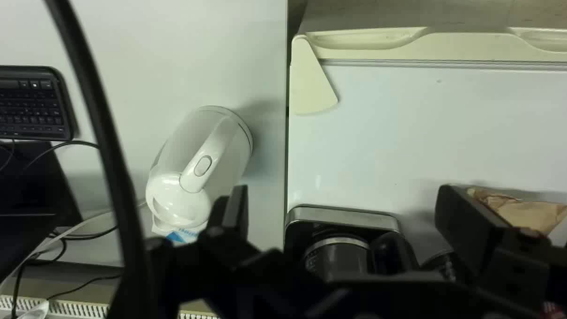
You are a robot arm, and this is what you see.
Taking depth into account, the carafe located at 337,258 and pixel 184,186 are 0.261 m apart.
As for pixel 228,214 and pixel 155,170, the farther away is pixel 155,170.
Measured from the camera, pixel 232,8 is 0.588 m away.
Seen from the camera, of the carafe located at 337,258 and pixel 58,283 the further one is pixel 58,283.
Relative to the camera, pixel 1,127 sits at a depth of 0.727 m.
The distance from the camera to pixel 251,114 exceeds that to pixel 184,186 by 0.156 m.
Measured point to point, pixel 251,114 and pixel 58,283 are 0.745 m apart.
